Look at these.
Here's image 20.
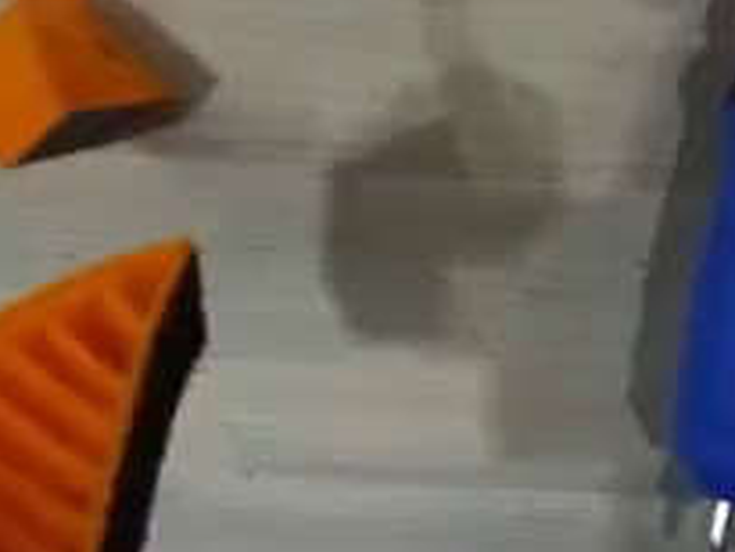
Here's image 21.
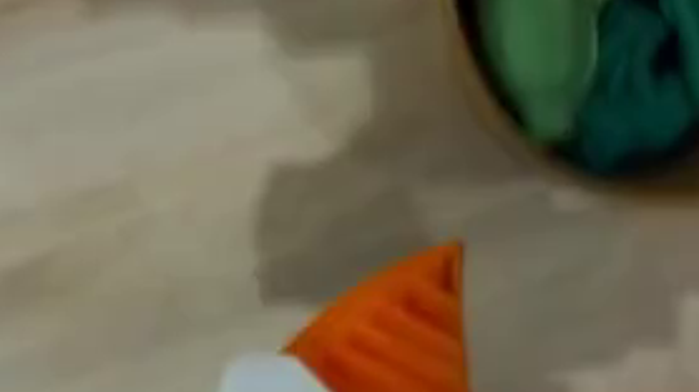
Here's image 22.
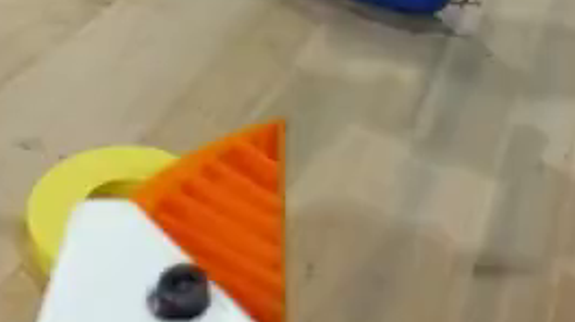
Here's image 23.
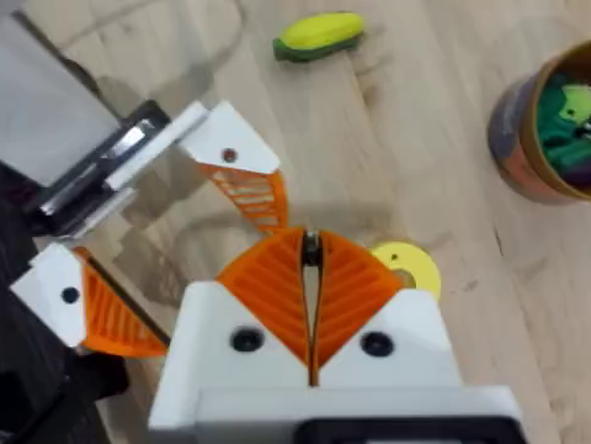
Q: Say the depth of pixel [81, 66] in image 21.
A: 35.7 cm
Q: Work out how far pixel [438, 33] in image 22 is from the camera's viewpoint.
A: 56.8 cm
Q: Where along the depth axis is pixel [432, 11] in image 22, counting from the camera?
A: 56.5 cm
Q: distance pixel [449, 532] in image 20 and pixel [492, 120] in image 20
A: 12.1 cm
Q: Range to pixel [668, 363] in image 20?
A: 37.0 cm
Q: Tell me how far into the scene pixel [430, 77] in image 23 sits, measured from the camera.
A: 45.8 cm
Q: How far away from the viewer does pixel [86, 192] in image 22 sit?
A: 38.1 cm
